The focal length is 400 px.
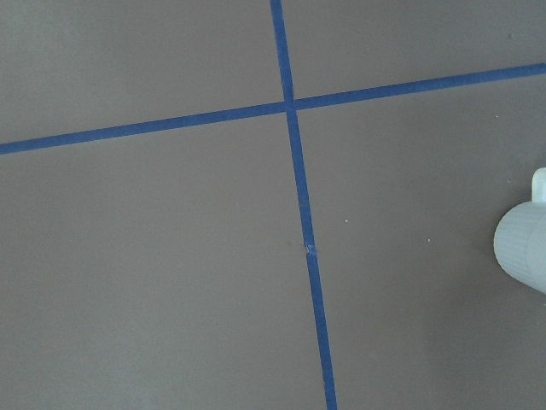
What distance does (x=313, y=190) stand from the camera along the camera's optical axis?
0.373m

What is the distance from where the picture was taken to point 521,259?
33.6 cm

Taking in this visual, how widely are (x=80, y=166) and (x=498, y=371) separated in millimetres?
445

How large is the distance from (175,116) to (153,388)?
264 millimetres

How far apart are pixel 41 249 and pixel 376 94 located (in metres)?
0.352

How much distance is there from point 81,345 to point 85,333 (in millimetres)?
13

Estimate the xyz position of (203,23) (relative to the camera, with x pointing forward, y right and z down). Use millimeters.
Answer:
(366, -64, -169)

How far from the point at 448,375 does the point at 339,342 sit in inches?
4.28

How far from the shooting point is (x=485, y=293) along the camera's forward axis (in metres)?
0.375

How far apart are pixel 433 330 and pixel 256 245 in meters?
0.188

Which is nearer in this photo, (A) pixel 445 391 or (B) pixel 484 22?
(B) pixel 484 22

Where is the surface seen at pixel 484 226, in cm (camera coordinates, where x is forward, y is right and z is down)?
(37.1, 19.7, 1.8)

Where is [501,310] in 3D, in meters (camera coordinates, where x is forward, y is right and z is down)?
(0.376, 0.216, 0.098)

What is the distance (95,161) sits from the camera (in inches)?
14.83

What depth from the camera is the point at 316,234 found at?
0.376 m

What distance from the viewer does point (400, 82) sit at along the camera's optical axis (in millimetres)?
365

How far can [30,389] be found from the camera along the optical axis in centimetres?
39.3

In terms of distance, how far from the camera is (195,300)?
0.382 metres

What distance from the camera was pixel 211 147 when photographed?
0.373 m

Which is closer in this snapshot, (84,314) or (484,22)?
(484,22)
